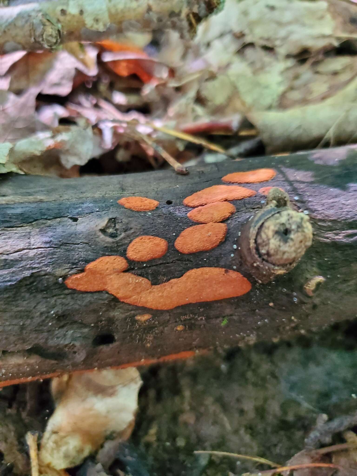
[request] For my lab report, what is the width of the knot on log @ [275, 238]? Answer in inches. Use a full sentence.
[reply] The knot on log @ [275, 238] is approximately 0.7 in in width.
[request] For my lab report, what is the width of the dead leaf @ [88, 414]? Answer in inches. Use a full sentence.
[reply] The dead leaf @ [88, 414] is approximately 1.1 in in width.
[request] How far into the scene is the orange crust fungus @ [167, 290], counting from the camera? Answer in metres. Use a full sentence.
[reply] The orange crust fungus @ [167, 290] lies at roughly 0.119 m from the camera.
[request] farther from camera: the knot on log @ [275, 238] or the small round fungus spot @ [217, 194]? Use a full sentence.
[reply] Of the knot on log @ [275, 238] and the small round fungus spot @ [217, 194], the one with the larger depth is the small round fungus spot.
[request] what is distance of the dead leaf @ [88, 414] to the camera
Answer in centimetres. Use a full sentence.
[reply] The range from the camera to the dead leaf @ [88, 414] is 14.9 cm.
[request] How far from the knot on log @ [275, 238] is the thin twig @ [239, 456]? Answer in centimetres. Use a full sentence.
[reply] As the crow flies, the thin twig @ [239, 456] to the knot on log @ [275, 238] is 8.3 cm.
